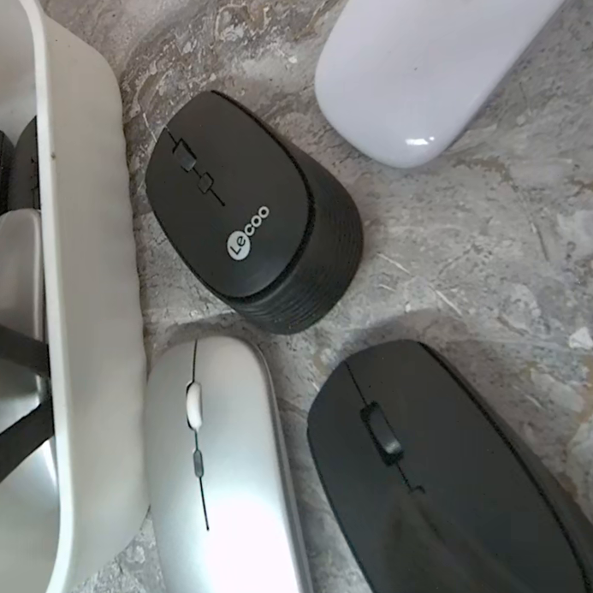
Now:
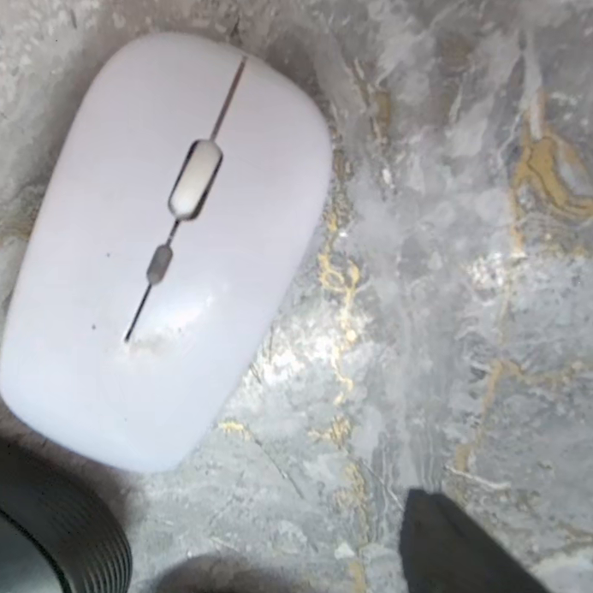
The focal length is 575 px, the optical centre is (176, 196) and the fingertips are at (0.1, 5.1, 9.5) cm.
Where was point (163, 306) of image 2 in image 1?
out of view
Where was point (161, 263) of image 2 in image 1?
out of view
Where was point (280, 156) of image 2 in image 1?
out of view
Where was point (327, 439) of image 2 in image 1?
[589, 192]
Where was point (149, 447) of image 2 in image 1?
[423, 116]
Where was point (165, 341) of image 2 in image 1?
out of view
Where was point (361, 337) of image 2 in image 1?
out of view
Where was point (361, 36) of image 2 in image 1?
out of view
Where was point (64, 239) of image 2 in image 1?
out of view
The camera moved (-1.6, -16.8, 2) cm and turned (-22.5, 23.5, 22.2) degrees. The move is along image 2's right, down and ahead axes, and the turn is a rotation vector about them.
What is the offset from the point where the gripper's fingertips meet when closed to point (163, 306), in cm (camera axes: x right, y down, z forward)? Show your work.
In image 1: out of view, so can't triangulate
Depth ≈ 12.6 cm
Right of the camera ≈ -0.3 cm
Down from the camera ≈ 2.2 cm
Offset = (right, down, depth) - fingertips = (-0.3, 2.2, 12.6) - (0.1, 5.1, 9.5) = (-0.4, -2.9, 3.1) cm
Would the fingertips close on that exact spot? no
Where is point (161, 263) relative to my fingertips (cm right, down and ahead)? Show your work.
In image 1: out of view, so can't triangulate
Depth ≈ 12.3 cm
Right of the camera = (x - centre x) × depth / focal length = (161 - 176) × 12.3 / 575 = -0.3 cm
Down from the camera = (y - centre y) × depth / focal length = (263 - 196) × 12.3 / 575 = 1.4 cm
Offset = (right, down, depth) - fingertips = (-0.3, 1.4, 12.3) - (0.1, 5.1, 9.5) = (-0.4, -3.7, 2.8) cm
Would the fingertips close on that exact spot? no
